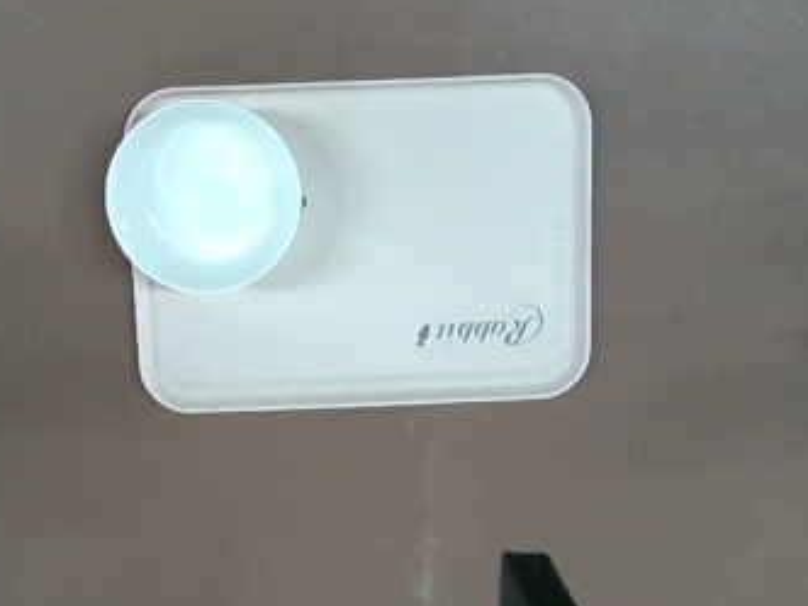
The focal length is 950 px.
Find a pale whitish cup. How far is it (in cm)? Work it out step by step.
Position in the image: (205, 195)
Edges: (105, 197), (300, 197)
Apparent size = 300 - 105 = 195 px
Actual size ≈ 11.9 cm
Distance from the camera = focal length * actual size / apparent size = 950 * 11.9 / 195 = 58.0 cm
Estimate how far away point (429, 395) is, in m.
0.648
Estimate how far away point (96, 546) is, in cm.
66.2
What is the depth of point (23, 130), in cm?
62.2
